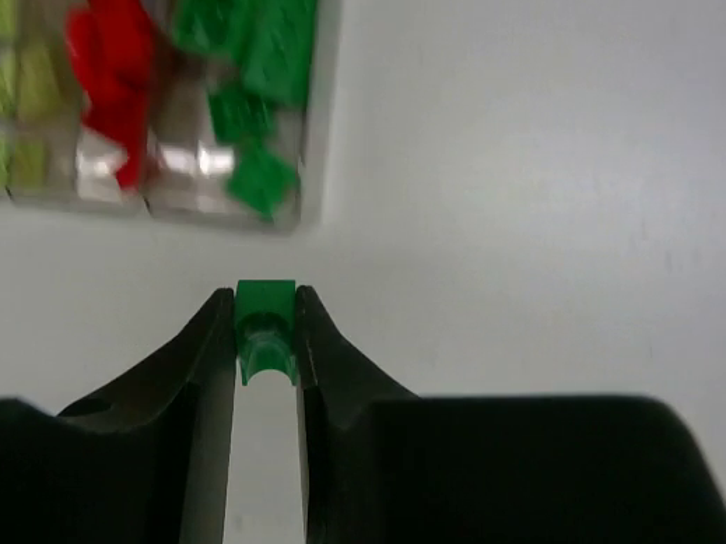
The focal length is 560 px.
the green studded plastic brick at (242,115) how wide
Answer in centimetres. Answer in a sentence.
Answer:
Measured across, the green studded plastic brick at (242,115) comes to 3.4 cm.
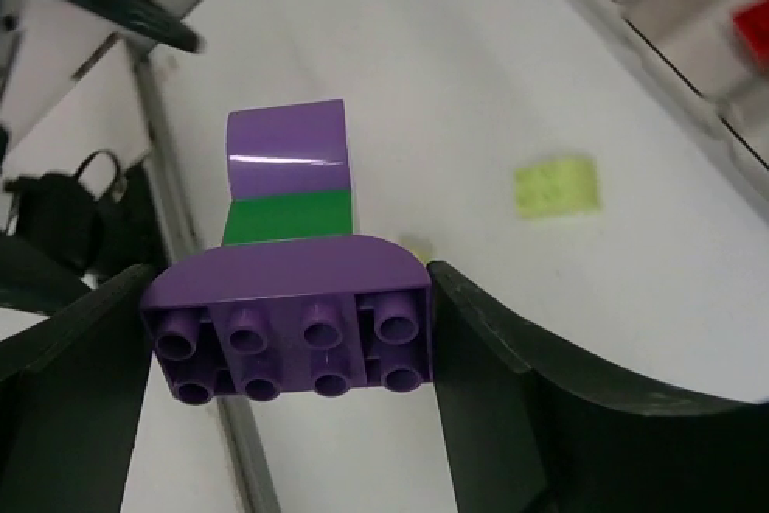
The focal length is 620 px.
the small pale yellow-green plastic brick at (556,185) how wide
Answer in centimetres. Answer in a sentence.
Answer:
Measured across, the small pale yellow-green plastic brick at (556,185) comes to 5.0 cm.
